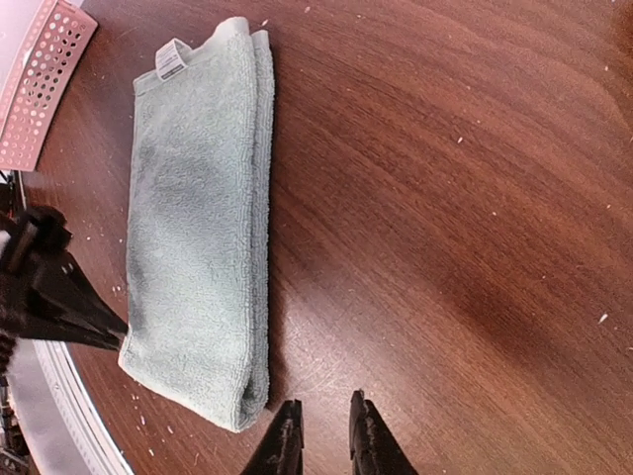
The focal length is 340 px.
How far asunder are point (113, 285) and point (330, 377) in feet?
0.714

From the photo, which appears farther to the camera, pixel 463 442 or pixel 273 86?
pixel 273 86

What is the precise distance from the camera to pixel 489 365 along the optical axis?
132mm

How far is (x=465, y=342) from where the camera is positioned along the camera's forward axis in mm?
138

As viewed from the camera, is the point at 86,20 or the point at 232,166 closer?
the point at 232,166

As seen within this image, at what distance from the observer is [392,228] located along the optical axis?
0.157m

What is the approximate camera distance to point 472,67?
0.467 feet

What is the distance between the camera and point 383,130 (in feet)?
0.530

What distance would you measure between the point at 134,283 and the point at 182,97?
0.458 ft

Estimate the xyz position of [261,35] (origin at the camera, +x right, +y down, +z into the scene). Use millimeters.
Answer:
(-39, -131, 191)

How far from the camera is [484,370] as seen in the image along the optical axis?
0.436 ft

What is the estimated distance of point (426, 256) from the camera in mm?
149

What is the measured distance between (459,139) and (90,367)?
392 millimetres

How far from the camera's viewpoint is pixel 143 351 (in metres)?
0.210

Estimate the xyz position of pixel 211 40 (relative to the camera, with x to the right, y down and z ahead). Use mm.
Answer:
(-79, -140, 204)

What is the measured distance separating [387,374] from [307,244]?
0.078 metres

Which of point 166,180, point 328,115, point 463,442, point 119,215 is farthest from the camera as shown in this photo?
point 119,215

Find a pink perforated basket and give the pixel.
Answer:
(35, 89)
